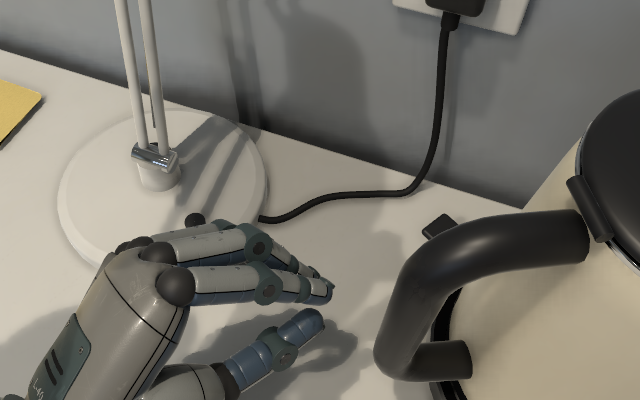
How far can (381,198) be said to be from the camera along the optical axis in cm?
49.9

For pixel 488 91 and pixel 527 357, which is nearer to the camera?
pixel 527 357

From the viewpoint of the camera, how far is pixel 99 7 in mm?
517

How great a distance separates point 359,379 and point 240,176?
18.7 cm

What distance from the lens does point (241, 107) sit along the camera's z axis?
0.552 m

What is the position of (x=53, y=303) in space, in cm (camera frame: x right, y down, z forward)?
(-19.8, 7.7, 43.9)

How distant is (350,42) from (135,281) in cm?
26.6

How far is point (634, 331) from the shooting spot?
0.785ft

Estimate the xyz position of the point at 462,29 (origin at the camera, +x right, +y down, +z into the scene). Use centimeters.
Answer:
(9.6, -11.5, 39.9)

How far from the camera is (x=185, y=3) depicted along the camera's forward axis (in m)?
0.475

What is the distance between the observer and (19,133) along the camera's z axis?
534 millimetres

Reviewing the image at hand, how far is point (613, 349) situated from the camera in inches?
9.94

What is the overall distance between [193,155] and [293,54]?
0.387 ft

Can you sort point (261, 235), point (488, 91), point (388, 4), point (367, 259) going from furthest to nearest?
point (367, 259) → point (488, 91) → point (388, 4) → point (261, 235)

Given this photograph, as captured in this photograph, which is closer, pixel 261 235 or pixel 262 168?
pixel 261 235

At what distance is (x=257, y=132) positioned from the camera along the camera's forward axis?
1.768 ft

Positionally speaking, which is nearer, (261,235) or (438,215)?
(261,235)

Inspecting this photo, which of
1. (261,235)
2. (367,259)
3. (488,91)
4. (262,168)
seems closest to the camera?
(261,235)

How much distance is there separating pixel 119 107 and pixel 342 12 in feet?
0.808

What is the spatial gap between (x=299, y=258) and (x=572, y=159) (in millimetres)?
247

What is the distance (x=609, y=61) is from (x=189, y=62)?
340 millimetres

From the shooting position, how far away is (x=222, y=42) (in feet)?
1.621

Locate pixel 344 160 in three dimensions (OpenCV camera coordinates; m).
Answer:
(0.022, -0.035, 0.522)
